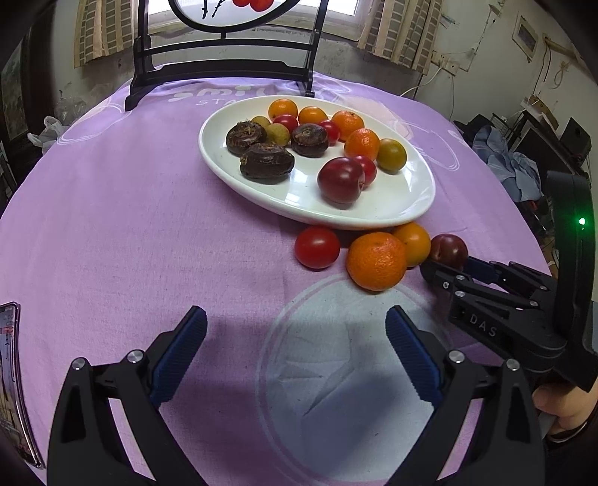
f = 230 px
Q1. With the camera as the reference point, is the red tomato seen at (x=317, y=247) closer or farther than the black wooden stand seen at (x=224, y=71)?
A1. Closer.

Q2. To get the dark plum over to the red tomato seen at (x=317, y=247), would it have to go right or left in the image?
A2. Left.

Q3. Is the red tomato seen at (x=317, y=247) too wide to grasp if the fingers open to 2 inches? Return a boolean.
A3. False

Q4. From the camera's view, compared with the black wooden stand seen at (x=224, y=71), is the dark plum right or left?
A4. Right.

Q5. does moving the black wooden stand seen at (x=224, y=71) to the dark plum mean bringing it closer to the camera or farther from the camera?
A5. Closer.

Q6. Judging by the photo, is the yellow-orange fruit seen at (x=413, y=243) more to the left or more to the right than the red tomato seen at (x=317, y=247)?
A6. Right.

